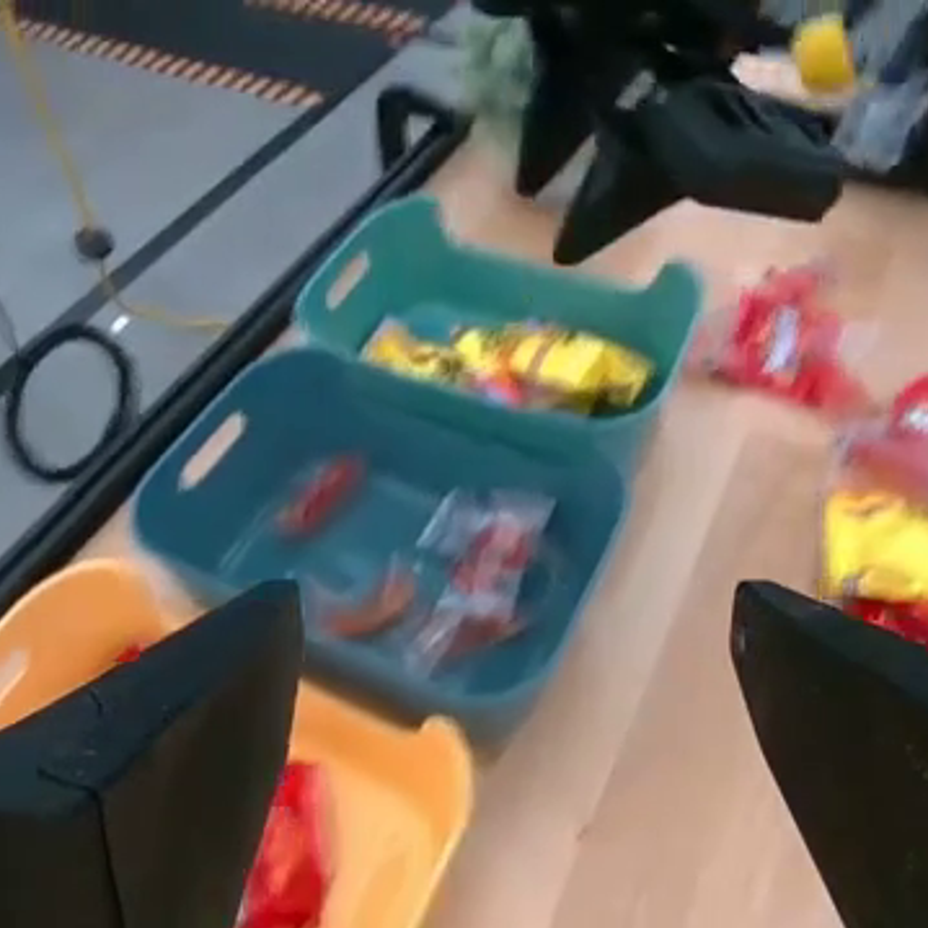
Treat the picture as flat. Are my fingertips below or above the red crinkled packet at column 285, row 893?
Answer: Above.
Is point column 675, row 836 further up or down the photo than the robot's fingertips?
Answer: Down.
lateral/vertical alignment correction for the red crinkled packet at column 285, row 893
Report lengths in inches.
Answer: 3.1 to the left; 8.4 down
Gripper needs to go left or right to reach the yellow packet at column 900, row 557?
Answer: right
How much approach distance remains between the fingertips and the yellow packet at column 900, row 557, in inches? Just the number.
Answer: 10.9
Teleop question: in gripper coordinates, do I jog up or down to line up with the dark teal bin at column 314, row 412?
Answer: down
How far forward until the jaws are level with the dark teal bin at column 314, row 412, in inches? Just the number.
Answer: 13.6
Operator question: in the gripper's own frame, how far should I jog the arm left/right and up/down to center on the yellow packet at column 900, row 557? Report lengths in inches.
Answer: 8.2 to the right; 4.9 down
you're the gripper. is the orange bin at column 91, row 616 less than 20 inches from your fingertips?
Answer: Yep.
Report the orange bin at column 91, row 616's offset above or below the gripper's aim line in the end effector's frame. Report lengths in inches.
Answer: 5.1 down
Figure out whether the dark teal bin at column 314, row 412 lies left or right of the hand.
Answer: left
